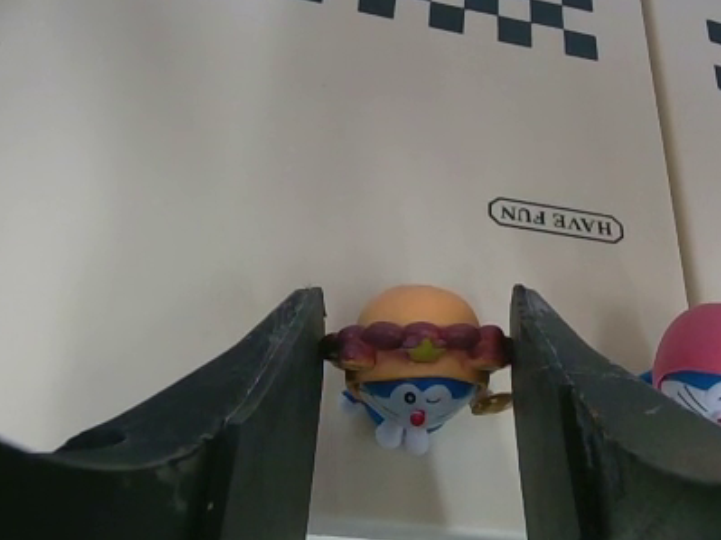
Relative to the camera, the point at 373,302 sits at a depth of 16.6 centimeters.
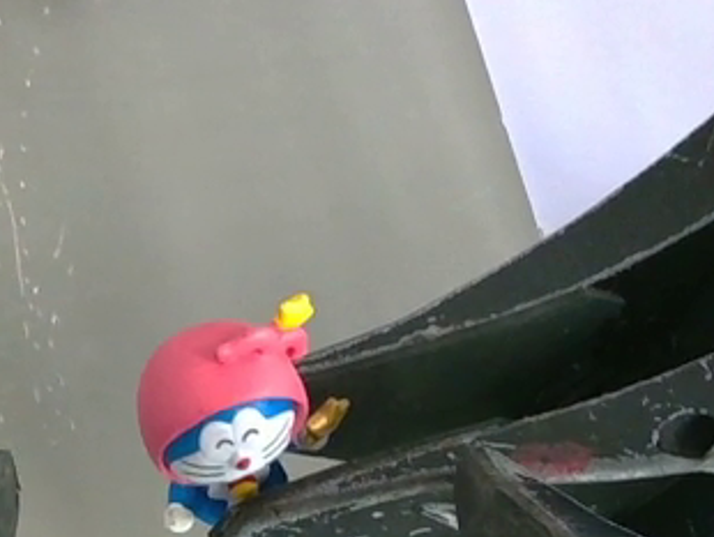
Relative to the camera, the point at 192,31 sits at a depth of 45.5 centimeters.
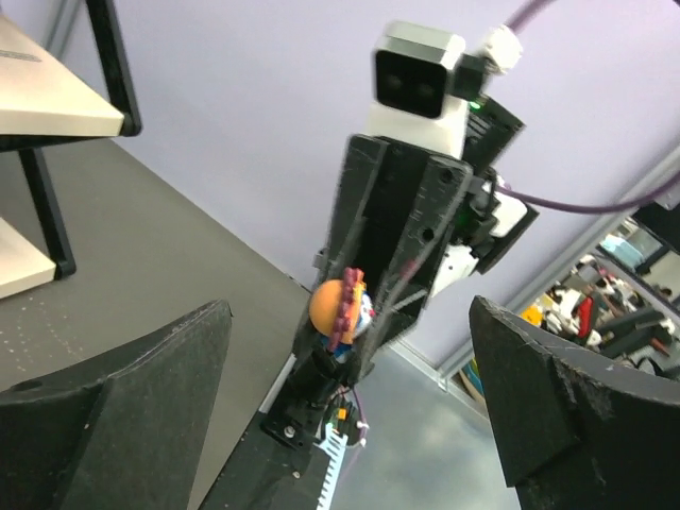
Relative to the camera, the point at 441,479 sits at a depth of 63.7 centimeters.
